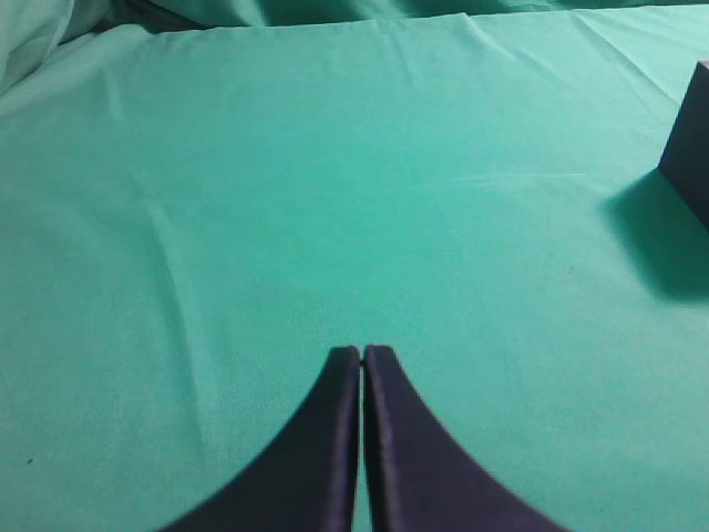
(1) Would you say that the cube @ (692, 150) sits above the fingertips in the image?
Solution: Yes.
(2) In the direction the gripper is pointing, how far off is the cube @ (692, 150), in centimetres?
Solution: Roughly 25.1cm ahead of the tips.
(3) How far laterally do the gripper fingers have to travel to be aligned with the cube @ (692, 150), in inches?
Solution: It comes to 8.4in right.
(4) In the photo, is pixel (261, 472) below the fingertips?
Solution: Yes.
